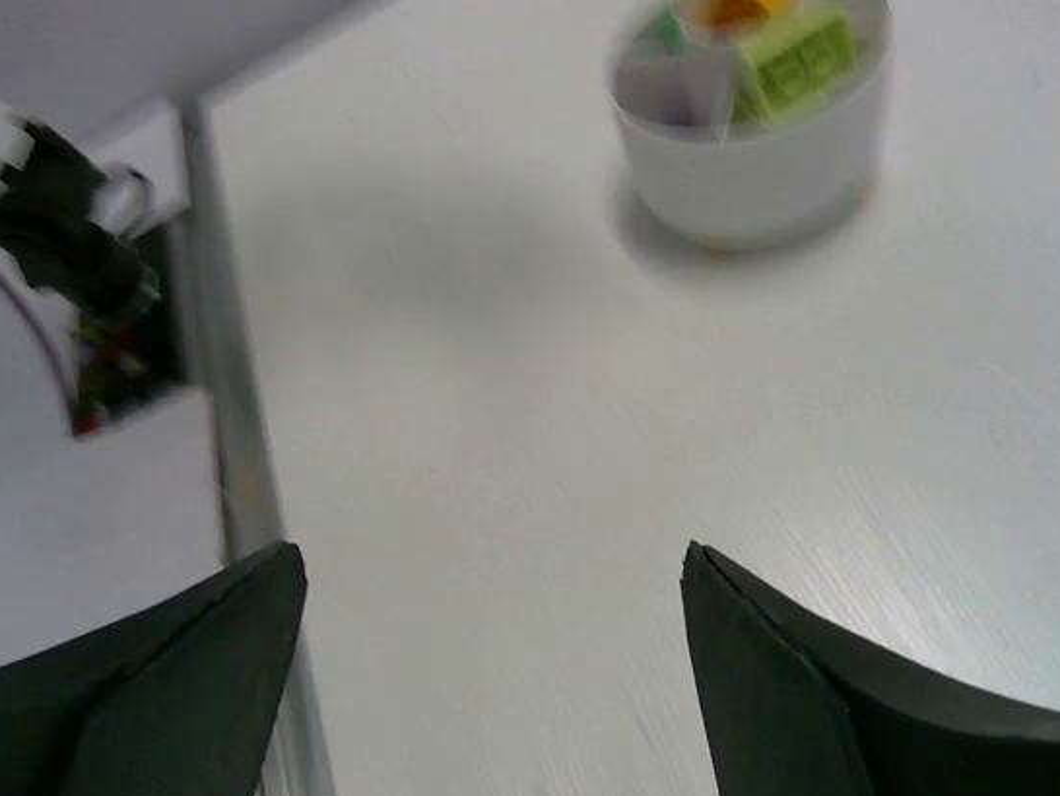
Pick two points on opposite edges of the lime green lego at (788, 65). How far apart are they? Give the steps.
Real span ≈ 5.3 cm
Endpoints: (747, 80), (852, 42)
Span in the image = √((852 - 747)² + (80 - 42)²) = 112 px
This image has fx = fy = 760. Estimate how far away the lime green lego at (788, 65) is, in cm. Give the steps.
Depth = focal length · real span / span in the image = 760 · 5.3 / 112 = 36.0 cm
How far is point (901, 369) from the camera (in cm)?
39.6
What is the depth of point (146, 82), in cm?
78.1
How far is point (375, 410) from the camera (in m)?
0.511
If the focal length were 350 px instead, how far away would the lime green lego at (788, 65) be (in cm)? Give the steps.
Depth = focal length · real span / span in the image = 350 · 5.3 / 112 = 16.6 cm
